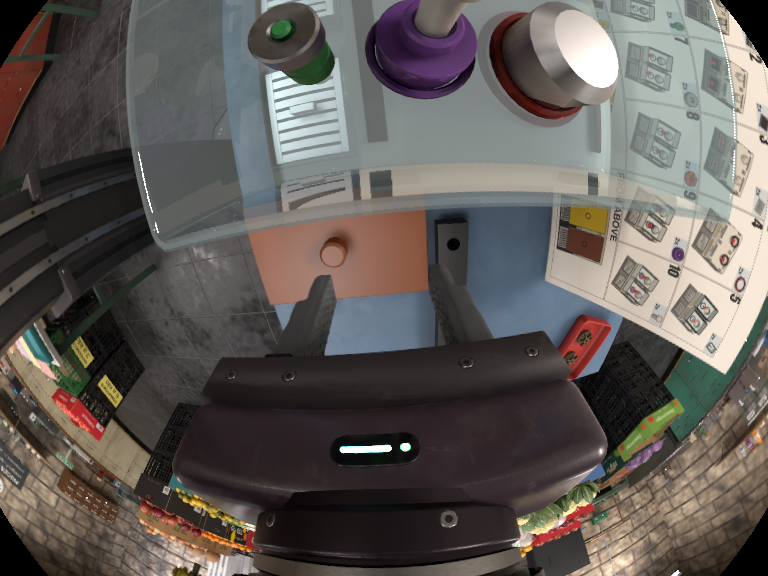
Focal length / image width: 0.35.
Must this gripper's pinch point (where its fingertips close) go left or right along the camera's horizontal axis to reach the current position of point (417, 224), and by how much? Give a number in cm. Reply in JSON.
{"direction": "right", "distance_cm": 3.9}

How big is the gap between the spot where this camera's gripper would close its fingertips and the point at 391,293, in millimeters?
172

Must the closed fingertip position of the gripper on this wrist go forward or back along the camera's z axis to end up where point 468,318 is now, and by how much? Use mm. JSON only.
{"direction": "back", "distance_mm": 58}

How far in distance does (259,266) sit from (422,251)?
0.204 m

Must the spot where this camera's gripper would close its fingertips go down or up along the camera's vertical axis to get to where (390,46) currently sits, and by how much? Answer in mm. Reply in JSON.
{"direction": "up", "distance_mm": 99}

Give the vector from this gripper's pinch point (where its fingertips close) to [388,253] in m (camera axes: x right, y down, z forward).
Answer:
(0.007, -0.037, 0.145)

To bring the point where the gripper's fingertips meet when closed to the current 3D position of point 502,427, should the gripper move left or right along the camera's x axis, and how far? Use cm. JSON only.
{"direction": "right", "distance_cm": 2.8}

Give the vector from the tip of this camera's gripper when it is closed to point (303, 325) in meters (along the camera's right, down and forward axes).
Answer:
(-0.034, 0.019, -0.050)

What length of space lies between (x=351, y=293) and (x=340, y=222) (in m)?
0.092

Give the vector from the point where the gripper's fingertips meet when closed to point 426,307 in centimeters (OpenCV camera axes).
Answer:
(6.0, 2.9, 19.7)

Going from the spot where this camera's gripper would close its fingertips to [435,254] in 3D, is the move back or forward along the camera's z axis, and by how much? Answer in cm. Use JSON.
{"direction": "forward", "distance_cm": 15.5}

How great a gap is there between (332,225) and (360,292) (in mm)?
92

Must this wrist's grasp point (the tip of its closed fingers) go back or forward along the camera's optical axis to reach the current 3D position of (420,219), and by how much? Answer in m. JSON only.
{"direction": "forward", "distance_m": 0.125}

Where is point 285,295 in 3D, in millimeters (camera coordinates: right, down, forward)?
(-130, 10, 335)

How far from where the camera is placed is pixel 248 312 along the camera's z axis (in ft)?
4.113

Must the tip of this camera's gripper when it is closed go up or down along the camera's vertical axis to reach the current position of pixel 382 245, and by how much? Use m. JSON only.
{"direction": "up", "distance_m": 0.046}

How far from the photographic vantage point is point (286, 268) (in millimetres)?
316

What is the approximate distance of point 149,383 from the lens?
1.645 m

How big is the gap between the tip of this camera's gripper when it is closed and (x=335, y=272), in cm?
16.7

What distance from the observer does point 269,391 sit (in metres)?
0.066
